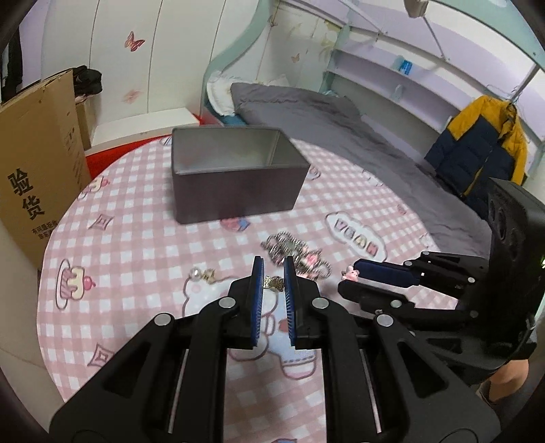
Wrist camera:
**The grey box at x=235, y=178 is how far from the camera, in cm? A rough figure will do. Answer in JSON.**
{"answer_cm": 19}

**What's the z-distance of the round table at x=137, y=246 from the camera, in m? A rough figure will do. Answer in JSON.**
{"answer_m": 0.17}

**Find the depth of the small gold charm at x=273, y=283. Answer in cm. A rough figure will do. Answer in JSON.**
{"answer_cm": 18}

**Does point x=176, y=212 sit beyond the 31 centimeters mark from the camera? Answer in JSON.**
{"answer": false}

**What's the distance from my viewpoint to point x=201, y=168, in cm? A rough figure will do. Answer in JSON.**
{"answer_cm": 27}

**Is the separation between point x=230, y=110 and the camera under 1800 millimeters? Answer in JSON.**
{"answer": true}

